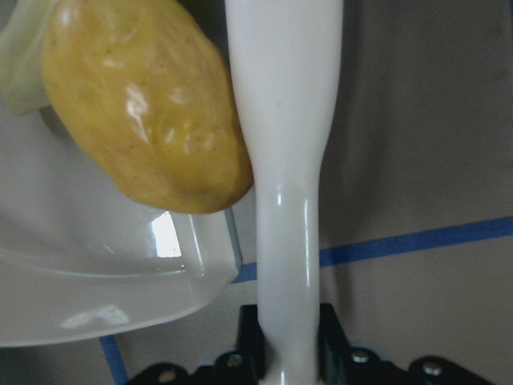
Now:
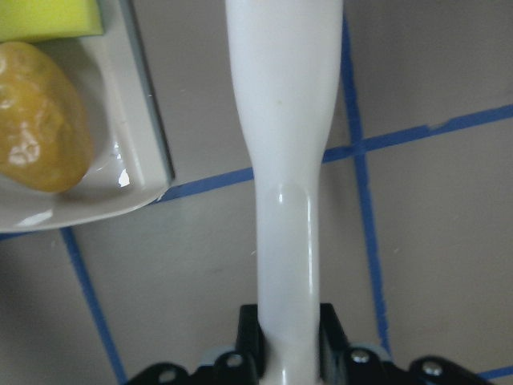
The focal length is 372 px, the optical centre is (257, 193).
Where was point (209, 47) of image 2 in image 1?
hidden
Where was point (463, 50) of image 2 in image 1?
out of view
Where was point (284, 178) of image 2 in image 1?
moved
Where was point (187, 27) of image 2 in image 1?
hidden
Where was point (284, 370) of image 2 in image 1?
moved
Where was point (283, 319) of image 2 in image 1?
moved
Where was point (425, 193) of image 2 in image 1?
out of view
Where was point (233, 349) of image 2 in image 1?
on the gripper
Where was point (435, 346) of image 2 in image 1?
out of view
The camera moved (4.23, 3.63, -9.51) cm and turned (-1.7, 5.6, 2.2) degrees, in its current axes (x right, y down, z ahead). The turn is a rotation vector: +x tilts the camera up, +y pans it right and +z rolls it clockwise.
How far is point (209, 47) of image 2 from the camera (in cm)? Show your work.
In image 1: hidden, so can't triangulate
Depth ≈ 26.4 cm
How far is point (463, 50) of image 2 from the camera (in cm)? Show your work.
In image 1: out of view, so can't triangulate
Depth ≈ 26.8 cm
